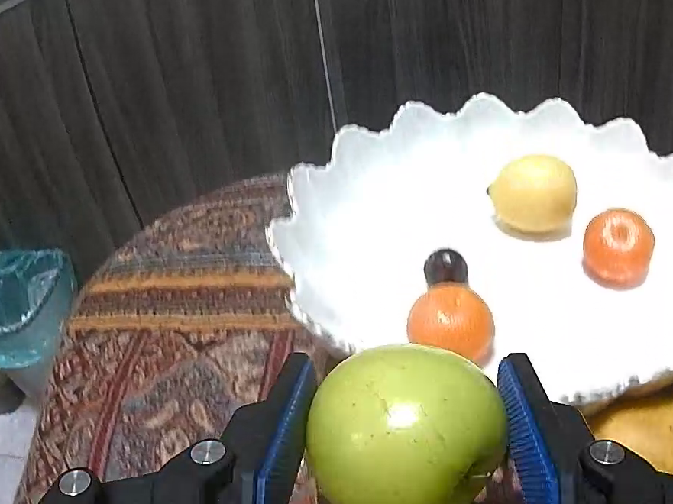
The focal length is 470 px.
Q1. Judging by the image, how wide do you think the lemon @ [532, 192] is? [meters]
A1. 0.059m.

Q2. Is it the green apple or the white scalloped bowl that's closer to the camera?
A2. The green apple.

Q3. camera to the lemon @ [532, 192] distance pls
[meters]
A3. 0.304m.

